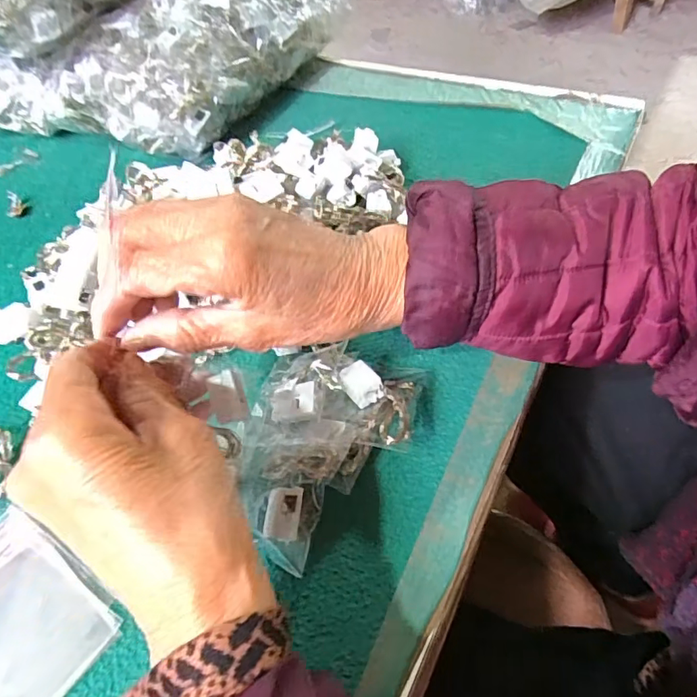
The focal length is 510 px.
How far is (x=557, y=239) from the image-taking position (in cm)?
26.3

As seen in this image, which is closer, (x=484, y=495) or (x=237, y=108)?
(x=484, y=495)

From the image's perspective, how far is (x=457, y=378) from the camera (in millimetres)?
311

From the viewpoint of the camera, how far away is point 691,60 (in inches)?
55.99

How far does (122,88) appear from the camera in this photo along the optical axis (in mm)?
469

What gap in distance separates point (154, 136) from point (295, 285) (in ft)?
1.04

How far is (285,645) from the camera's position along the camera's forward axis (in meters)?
0.19

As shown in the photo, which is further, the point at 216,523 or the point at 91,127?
the point at 91,127

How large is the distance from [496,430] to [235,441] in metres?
0.14

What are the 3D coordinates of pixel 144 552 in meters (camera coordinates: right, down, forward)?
(-0.068, 0.071, 0.188)

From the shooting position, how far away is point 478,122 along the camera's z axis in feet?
1.51

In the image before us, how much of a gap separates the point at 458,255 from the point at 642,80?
156.9 cm

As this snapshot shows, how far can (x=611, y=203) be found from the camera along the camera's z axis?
0.27 meters

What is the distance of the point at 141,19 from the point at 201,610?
472mm

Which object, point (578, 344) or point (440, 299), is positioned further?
point (578, 344)

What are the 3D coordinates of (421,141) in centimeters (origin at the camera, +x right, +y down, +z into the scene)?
(7.0, -18.5, 45.7)

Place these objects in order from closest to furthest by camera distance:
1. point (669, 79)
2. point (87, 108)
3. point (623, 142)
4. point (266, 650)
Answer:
1. point (266, 650)
2. point (623, 142)
3. point (87, 108)
4. point (669, 79)

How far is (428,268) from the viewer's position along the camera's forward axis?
0.25m

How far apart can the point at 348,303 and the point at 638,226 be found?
0.17m

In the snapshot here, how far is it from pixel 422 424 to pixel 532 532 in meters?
0.44

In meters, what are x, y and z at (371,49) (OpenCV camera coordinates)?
(0.097, -1.009, 1.765)

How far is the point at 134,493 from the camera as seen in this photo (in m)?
0.19

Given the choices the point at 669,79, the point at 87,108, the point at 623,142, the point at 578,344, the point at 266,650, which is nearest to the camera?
the point at 266,650
